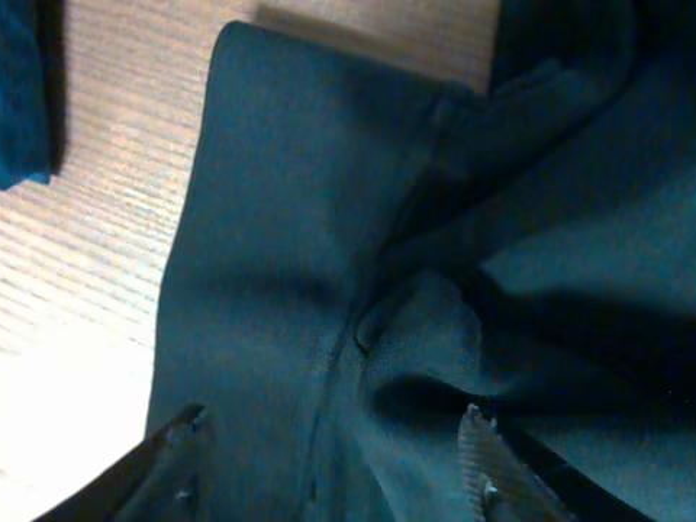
Can you tell me whether pixel x=255, y=261 or pixel x=442, y=45 is closer to the camera?

pixel x=442, y=45

Has pixel x=518, y=282 got more than 30 centimetres of space between it and the camera?

no

In this picture, how far from the camera is pixel x=283, y=77? Don't use digits.

fourteen centimetres

